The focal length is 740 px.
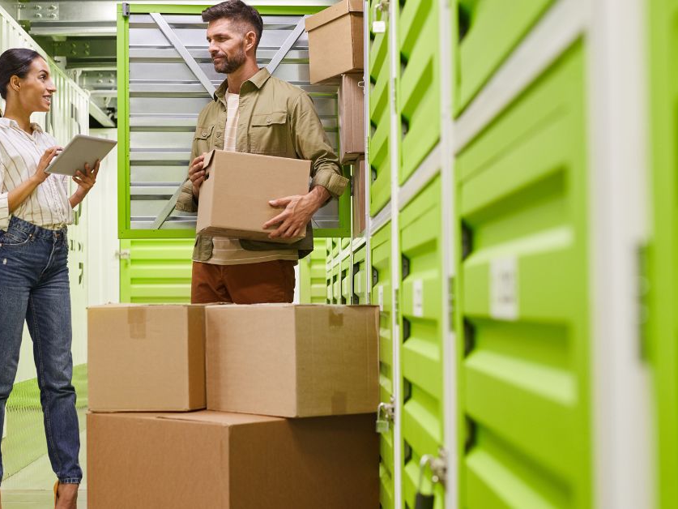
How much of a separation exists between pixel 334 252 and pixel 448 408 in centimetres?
388

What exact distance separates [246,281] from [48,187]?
833 millimetres

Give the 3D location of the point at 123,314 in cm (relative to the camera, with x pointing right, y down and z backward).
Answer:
(-68, 19, -229)

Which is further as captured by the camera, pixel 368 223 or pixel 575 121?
pixel 368 223

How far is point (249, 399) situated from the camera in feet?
7.35

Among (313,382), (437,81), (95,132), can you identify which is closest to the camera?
(437,81)

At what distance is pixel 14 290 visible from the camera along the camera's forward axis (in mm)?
2551

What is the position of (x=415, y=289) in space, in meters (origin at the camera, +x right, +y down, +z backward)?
(0.16, 0.07, -1.56)

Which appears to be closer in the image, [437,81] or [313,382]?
[437,81]

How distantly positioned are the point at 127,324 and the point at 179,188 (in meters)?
1.07

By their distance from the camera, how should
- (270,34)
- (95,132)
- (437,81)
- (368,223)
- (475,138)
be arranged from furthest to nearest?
(95,132) > (270,34) > (368,223) > (437,81) > (475,138)

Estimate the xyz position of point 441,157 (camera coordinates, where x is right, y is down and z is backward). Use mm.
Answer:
(171, -163, -1257)

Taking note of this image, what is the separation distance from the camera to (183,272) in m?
5.65

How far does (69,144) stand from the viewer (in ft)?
8.23

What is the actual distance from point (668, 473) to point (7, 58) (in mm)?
2823

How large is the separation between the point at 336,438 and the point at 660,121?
1879 mm

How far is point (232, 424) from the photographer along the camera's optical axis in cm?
206

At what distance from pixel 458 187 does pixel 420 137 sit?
40 centimetres

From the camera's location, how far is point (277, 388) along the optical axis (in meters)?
2.17

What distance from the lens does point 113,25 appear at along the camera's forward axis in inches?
172

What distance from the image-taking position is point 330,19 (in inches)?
116

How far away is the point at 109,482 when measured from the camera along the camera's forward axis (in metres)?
2.21

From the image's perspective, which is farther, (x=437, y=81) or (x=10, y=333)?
(x=10, y=333)
